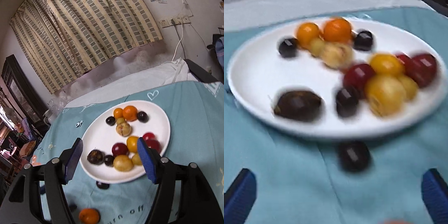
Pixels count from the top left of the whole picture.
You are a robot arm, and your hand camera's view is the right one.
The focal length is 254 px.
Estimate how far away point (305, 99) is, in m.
0.232
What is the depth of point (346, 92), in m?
0.237
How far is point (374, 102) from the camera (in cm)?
23.7
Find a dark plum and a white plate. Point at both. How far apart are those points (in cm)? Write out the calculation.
Dark plum: pixel (353, 156), depth ≈ 20.0 cm
White plate: pixel (255, 72), depth ≈ 30.3 cm
Offset across the image ≈ 14.0 cm
Depth offset = 30.3 - 20.0 = 10.3 cm
Straight-line distance = sqrt(offset across the image^2 + depth offset^2) = sqrt(14.0^2 + 10.3^2) = 17.4 cm
